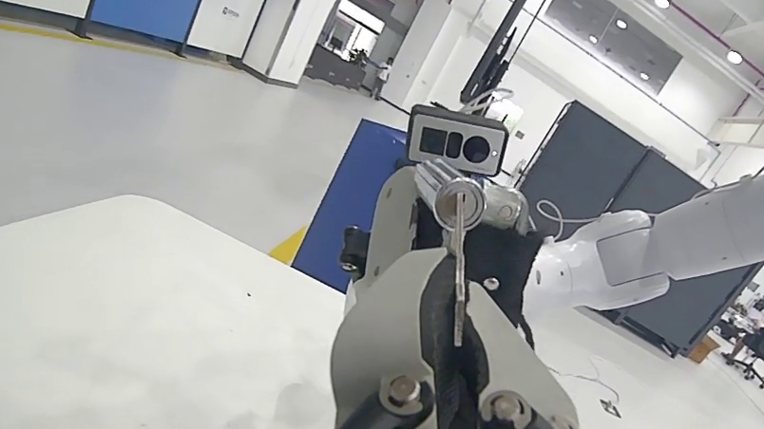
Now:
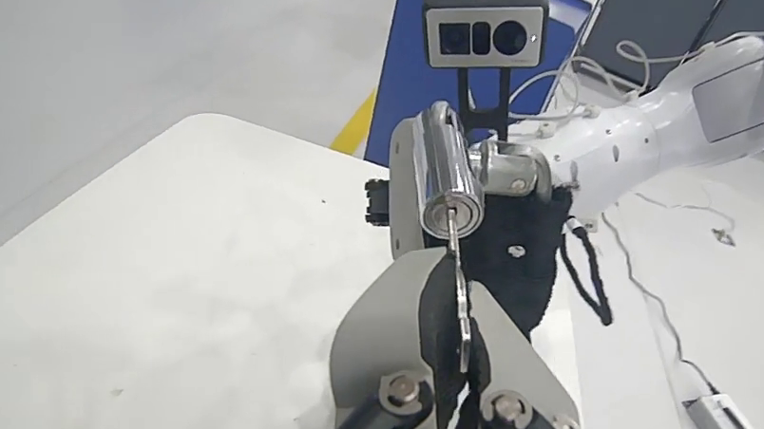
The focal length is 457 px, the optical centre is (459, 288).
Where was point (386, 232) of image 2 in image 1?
[308, 334]
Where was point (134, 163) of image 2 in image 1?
[57, 220]
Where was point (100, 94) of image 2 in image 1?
[12, 175]
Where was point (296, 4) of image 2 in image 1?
[240, 144]
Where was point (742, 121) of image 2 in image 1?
[635, 272]
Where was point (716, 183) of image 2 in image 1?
[602, 360]
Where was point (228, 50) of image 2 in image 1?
[162, 167]
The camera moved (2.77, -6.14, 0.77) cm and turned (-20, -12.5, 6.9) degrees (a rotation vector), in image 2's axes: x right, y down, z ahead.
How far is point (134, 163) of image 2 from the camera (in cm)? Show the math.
Match in image 1: (57, 220)
Lens distortion: too large to triangulate
Estimated depth ≈ 54.1 cm
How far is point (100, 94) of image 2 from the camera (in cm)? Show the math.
Match in image 1: (12, 175)
Lens distortion: too large to triangulate
Estimated depth ≈ 169.9 cm
